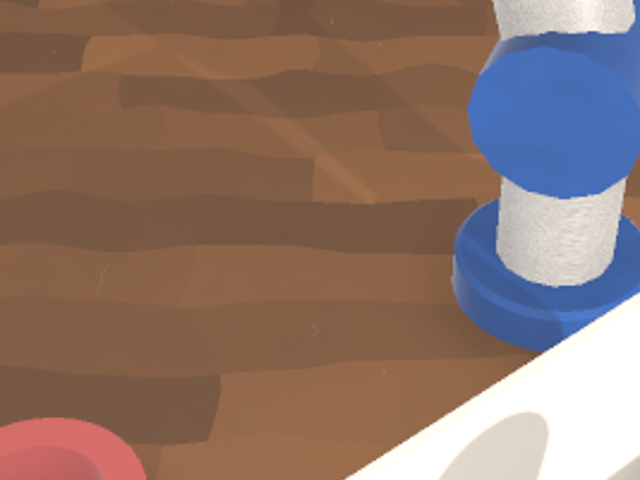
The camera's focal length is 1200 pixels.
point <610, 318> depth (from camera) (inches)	20.3
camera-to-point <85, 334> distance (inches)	30.0
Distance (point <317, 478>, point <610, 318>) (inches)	8.7
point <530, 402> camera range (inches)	19.9
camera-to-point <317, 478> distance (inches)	26.3
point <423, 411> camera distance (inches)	27.7
